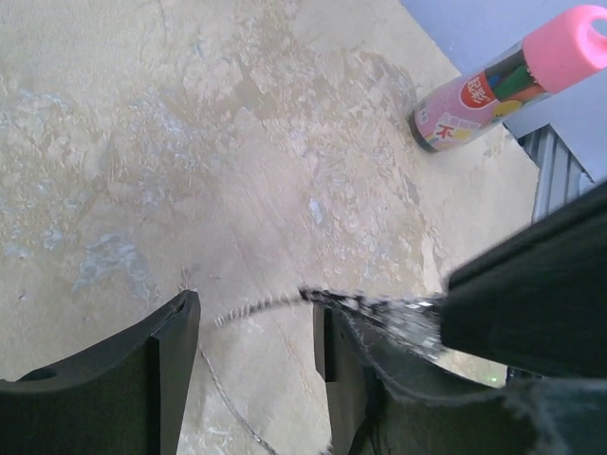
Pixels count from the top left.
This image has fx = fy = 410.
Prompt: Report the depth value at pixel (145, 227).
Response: 191 millimeters

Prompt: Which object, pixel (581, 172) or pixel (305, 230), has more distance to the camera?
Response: pixel (581, 172)

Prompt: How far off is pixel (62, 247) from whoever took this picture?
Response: 167 millimeters

